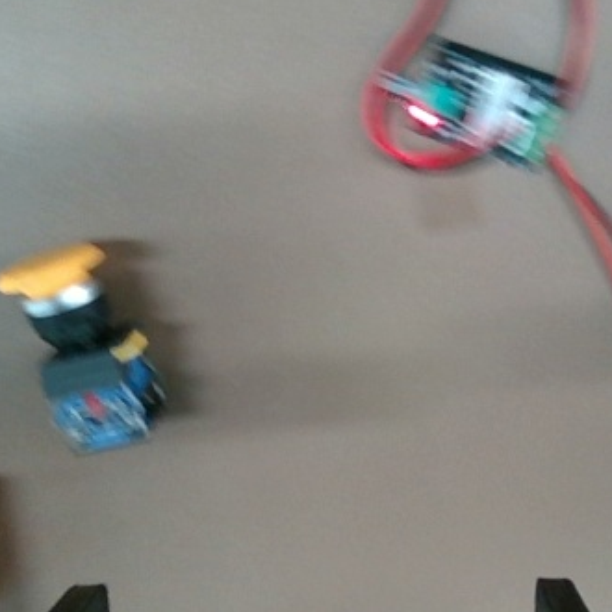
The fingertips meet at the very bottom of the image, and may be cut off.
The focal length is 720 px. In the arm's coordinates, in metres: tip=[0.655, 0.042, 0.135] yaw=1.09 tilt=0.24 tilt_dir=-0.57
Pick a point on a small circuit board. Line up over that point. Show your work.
Small circuit board: at (488, 102)
Spot straight below the gripper: (355, 358)
Offset right in the image ≈ 0.051 m
Offset up in the image ≈ 0.103 m
Image right, in the arm's axes = (cos(yaw), sin(yaw)) = (cos(1.09), sin(1.09)) = (0.462, 0.887)
Image up, in the arm's axes = (-sin(yaw), cos(yaw)) = (-0.887, 0.462)
Move = offset right * image right + offset up * image up = 0.051 * (0.462, 0.887) + 0.103 * (-0.887, 0.462) = (-0.068, 0.093) m
Goal = tip + move = (0.655, 0.042) + (-0.068, 0.093) = (0.587, 0.135) m
Distance to move = sqrt((-0.068)^2 + 0.093^2) = 0.115 m
Already lined up (within 0.02 m)? 0.115 >= 0.02, so no
